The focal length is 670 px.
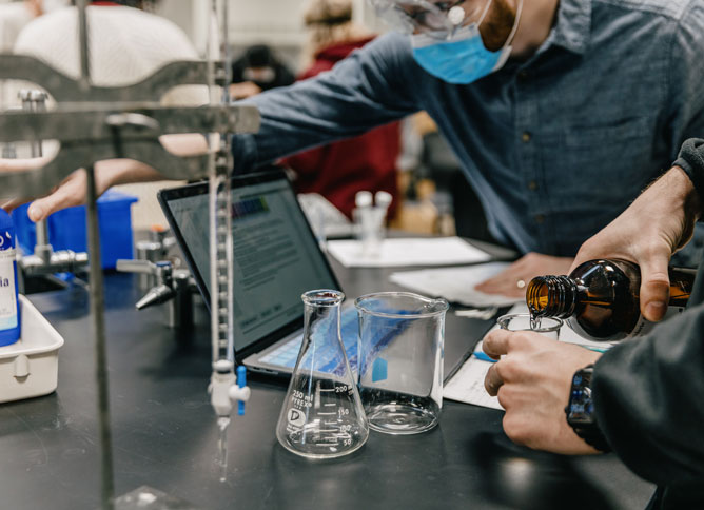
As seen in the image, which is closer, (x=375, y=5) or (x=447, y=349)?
(x=447, y=349)

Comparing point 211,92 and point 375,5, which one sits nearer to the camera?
point 211,92

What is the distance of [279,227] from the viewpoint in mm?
1280

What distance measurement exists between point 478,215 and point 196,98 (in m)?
1.30

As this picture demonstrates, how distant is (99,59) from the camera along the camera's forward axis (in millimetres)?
2129

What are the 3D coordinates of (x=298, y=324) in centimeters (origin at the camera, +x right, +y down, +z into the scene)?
(-10, 13, 121)

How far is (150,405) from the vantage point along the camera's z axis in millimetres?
929

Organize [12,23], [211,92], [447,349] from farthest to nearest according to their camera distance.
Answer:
[12,23]
[447,349]
[211,92]

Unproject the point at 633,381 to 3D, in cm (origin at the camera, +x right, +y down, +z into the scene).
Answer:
(27, 12, 64)

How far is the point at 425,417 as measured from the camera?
88 cm

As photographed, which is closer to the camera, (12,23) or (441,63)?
(441,63)

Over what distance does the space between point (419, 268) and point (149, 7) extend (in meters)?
2.63

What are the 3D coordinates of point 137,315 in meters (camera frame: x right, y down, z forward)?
(-0.43, 0.12, 1.33)

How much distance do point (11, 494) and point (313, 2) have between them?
3082mm

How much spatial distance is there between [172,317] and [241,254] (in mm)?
212

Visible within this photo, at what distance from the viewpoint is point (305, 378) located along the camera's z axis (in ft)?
2.68

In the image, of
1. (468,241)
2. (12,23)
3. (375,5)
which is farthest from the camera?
(12,23)

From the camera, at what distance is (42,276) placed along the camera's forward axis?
1537 mm

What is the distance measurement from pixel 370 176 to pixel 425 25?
182cm

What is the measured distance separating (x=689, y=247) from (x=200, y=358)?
3.65 ft

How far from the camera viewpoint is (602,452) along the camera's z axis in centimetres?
71

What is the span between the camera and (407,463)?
2.56ft

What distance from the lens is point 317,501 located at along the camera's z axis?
70 centimetres
